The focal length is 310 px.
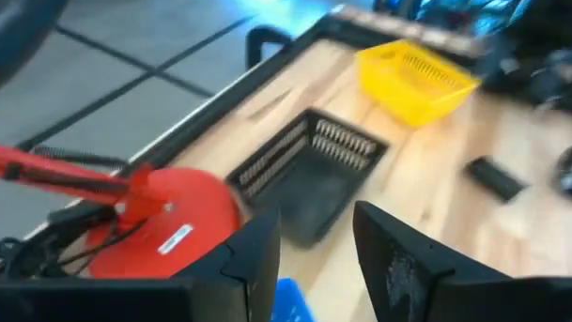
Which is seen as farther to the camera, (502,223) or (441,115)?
(441,115)

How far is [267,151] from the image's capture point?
1.105 ft

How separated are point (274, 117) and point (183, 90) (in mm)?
1690

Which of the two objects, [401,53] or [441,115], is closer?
[441,115]

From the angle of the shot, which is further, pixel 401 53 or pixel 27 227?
pixel 27 227

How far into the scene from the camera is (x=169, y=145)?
0.38 metres

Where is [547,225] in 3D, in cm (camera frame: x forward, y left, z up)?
(33.5, -29.6, -7.4)

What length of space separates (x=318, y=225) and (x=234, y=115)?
21.6 cm

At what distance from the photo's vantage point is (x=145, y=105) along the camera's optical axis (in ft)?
6.07

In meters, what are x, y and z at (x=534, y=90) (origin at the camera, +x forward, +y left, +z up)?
(0.480, -0.404, 0.115)

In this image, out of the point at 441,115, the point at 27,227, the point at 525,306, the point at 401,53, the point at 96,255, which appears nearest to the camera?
the point at 525,306

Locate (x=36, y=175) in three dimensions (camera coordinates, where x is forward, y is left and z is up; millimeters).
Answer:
(206, 168, -9)

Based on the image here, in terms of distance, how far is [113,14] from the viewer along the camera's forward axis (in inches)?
106.02

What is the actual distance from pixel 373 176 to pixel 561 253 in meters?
0.21

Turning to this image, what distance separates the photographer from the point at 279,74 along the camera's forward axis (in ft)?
1.74

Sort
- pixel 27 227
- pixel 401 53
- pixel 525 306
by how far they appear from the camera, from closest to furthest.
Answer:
pixel 525 306, pixel 401 53, pixel 27 227

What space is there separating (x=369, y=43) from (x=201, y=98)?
1498 mm

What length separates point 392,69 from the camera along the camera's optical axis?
1.753 ft

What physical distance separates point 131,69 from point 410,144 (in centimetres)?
219.6

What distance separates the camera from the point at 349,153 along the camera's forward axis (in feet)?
1.21

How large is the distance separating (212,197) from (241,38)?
2.39m

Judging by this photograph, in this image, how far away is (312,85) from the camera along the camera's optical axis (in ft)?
1.68

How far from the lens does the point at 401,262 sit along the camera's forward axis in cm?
7.0
